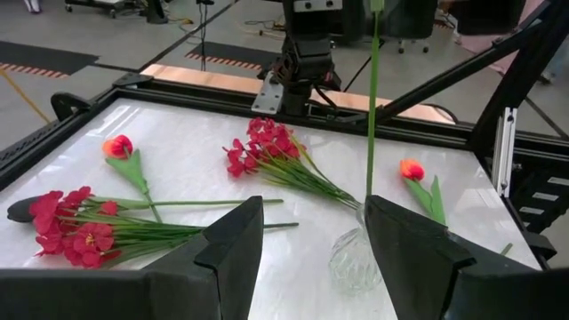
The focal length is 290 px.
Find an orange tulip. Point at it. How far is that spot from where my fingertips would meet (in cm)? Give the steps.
Where the fingertips would meet: at (313, 213), depth ≈ 11.0 cm
Orange tulip: at (412, 170), depth ≈ 46.3 cm
Forward = object depth − fingertip depth = 46.3 − 11.0 = 35.3 cm
Right of the fingertips ≈ 19.2 cm
Down from the fingertips ≈ -0.7 cm
Distance = √(forward² + right² + down²) = √(35.3² + 19.2² + (-0.7)²) = 40.2 cm
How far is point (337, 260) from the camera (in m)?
0.304
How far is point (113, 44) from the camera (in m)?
2.994
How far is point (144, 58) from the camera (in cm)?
279.7
